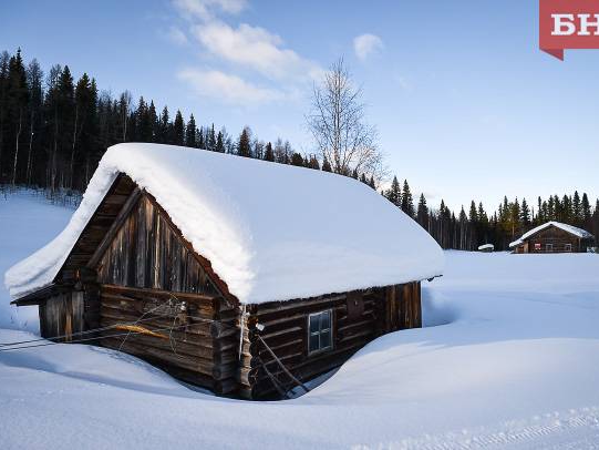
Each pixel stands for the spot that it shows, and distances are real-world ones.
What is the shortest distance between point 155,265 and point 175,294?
2.84 feet

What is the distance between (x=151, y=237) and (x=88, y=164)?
39066 millimetres

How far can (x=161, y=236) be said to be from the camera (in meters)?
8.29

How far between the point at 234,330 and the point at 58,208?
109ft

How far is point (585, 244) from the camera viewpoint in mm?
48033

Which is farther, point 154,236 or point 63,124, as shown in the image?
point 63,124

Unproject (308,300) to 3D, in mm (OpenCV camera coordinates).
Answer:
(215, 1793, 8927)

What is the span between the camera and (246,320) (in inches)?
290

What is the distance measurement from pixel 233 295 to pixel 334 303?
3.76 metres

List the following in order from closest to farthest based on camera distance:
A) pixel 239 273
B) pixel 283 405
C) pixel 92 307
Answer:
pixel 283 405 → pixel 239 273 → pixel 92 307

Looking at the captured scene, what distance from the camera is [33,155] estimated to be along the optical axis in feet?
140

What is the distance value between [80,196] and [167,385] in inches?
1586

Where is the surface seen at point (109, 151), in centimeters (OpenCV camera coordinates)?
(-395, -153, 800)

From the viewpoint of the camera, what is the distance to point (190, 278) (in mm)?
7728

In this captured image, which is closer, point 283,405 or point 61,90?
point 283,405

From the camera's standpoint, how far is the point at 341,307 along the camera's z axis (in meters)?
9.92

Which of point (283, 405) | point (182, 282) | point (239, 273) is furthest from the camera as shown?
point (182, 282)

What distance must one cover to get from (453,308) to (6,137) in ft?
153

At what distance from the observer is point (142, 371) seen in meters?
7.39

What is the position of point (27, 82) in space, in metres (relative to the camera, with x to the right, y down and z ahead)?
(-35.32, -18.46, 50.37)

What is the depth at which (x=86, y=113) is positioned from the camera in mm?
45705

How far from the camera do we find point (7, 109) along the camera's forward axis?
130 feet
